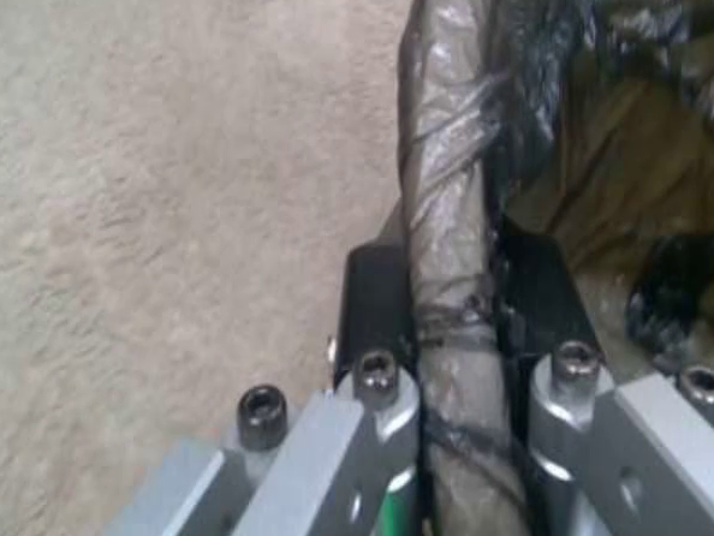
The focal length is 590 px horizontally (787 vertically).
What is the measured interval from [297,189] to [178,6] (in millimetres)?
95

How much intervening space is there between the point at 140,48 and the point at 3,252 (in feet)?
0.313

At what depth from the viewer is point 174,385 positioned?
26.5 cm

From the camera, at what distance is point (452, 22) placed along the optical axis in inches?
4.67

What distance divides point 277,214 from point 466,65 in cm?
19.9

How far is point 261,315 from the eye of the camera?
293mm

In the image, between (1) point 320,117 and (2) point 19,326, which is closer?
(2) point 19,326

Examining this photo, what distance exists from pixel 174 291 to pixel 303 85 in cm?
10.9

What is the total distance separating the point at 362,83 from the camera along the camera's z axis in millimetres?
340

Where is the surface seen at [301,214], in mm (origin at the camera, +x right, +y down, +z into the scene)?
(-29, -21, 309)

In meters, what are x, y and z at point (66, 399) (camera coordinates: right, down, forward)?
(-0.113, 0.038, 0.239)

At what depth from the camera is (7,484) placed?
214mm

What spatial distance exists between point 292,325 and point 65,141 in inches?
5.07

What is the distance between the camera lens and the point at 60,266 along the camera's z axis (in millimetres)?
269

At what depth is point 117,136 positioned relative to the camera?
290 mm

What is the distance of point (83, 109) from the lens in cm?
29.2

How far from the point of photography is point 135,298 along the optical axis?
0.901ft

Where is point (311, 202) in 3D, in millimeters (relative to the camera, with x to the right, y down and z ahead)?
(-23, -26, 312)

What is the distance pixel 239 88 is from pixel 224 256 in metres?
0.068
